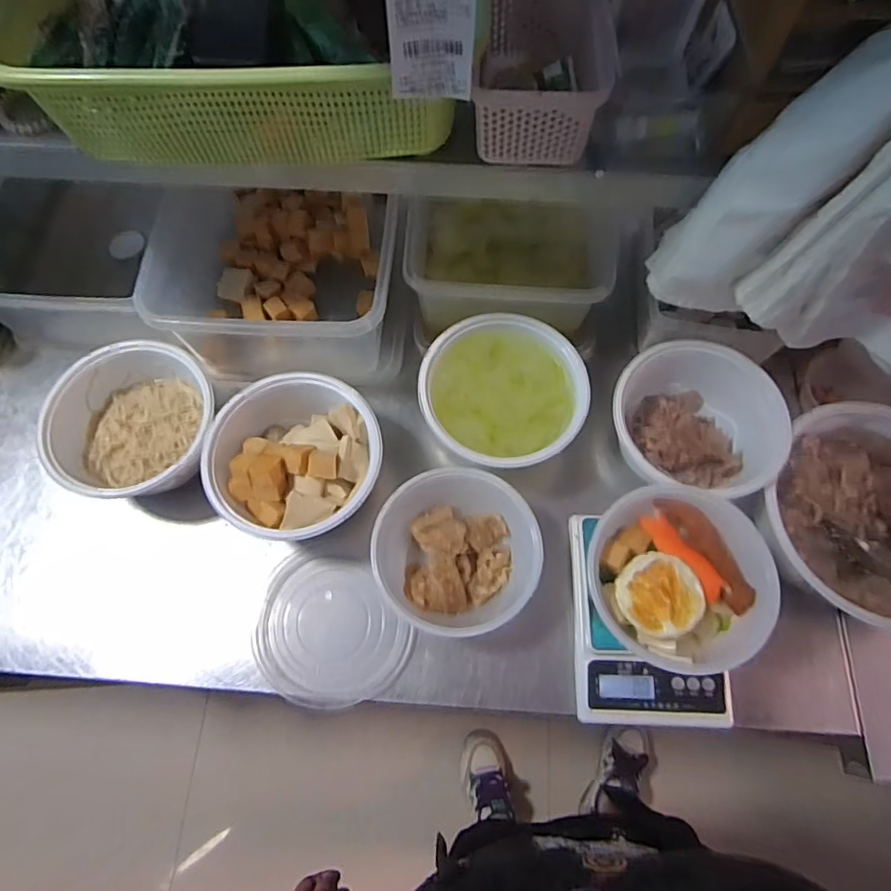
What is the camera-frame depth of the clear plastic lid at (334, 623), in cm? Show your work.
Edge pixels: (251, 635), (416, 635)
Real size across the view: about 17.6 cm
Apparent size = 416 - 251 = 165 px
Focal length: about 540 px
Distance from the camera = focal length * real size / apparent size = 540 * 17.6 / 165 = 57.6 cm
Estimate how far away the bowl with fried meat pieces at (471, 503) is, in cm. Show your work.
Edge pixels: (369, 552), (544, 552)
Real size across the view: about 18.3 cm
Apparent size = 544 - 369 = 175 px
Distance from the camera = focal length * real size / apparent size = 540 * 18.3 / 175 = 56.5 cm
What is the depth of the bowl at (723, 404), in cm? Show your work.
Edge pixels: (613, 421), (792, 421)
Real size across the view: about 20.1 cm
Apparent size = 792 - 613 = 179 px
Distance from the camera = focal length * real size / apparent size = 540 * 20.1 / 179 = 60.6 cm
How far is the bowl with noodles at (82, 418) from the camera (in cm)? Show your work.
Edge pixels: (38, 419), (213, 419)
Real size across the view: about 19.9 cm
Apparent size = 213 - 38 = 175 px
Distance from the camera = focal length * real size / apparent size = 540 * 19.9 / 175 = 61.4 cm
